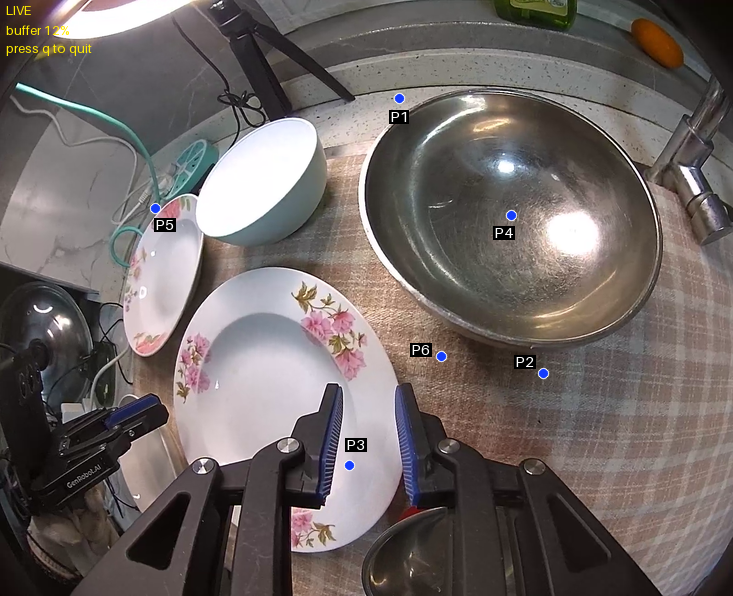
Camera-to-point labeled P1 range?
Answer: 0.256 m
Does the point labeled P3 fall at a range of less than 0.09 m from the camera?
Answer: No
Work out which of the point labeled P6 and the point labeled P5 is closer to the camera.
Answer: The point labeled P6
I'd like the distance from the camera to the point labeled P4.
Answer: 0.144 m
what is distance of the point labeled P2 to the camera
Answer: 0.145 m
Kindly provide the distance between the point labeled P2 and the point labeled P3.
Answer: 0.129 m
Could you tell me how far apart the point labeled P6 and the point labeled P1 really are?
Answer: 0.295 m
